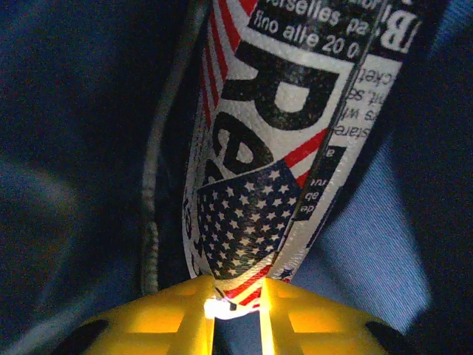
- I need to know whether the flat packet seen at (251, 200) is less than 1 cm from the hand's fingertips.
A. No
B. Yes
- A
